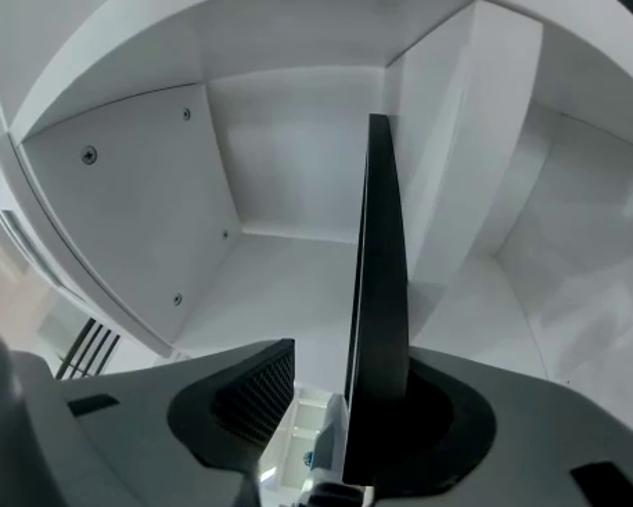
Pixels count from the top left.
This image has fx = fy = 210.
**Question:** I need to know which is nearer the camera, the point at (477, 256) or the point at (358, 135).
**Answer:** the point at (358, 135)

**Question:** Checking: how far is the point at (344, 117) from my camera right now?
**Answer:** about 22.8 centimetres

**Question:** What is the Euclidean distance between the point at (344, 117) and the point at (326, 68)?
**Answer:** about 6.3 centimetres

